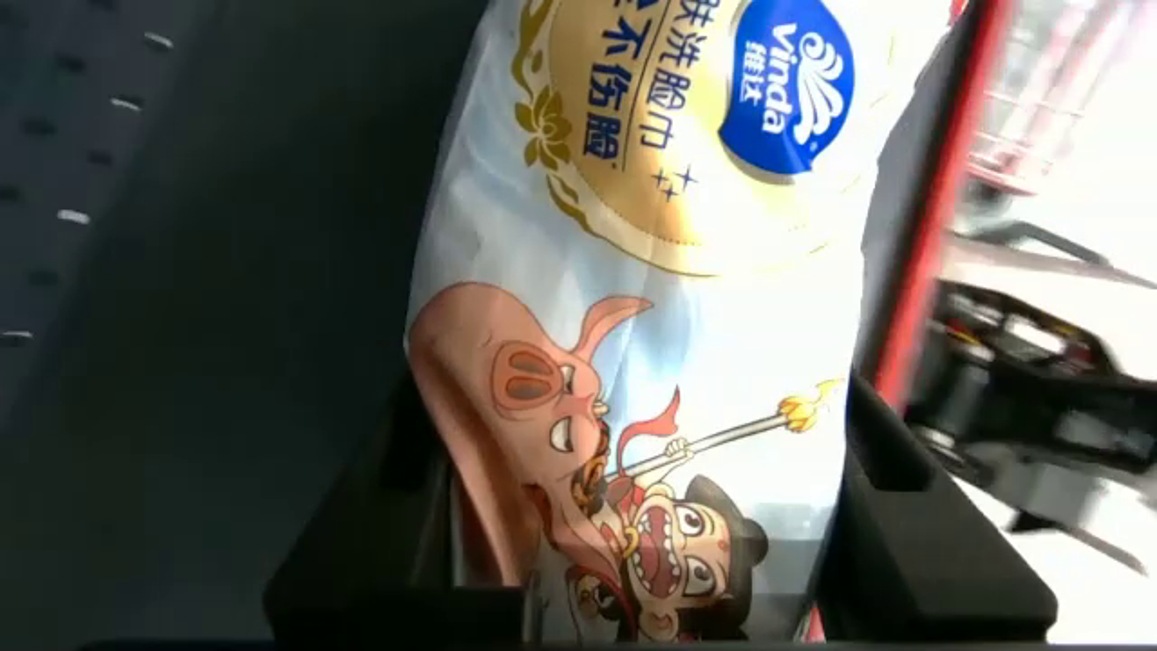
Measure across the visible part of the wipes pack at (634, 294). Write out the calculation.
True size: about 7.0 cm
Edge pixels: (421, 244), (852, 346)
Size in pixels = sqrt((852 - 421)^2 + (346 - 244)^2) = 443 px
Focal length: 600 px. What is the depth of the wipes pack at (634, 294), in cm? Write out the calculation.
Depth = focal length * true size / size in pixels = 600 * 7.0 / 443 = 9.5 cm
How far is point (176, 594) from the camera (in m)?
0.236
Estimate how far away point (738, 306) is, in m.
0.088
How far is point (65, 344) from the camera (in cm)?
24.9
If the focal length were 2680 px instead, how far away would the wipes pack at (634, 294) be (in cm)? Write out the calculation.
Depth = focal length * true size / size in pixels = 2680 * 7.0 / 443 = 42.3 cm
